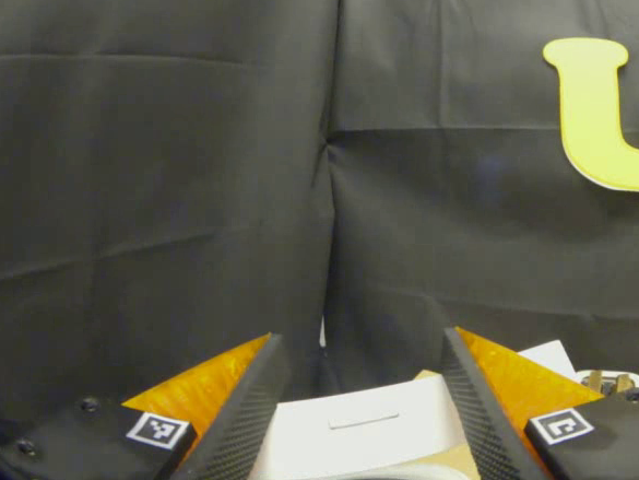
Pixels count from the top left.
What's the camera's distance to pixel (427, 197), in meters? 0.687 m or so.
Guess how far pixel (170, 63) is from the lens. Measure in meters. It's about 0.546 m away.
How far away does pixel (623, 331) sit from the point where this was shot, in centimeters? The depth is 46.4 cm.
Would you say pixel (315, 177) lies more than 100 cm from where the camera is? No.
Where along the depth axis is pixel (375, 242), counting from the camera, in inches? Around 30.6 in.
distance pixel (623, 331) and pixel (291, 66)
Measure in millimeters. approx 977 mm
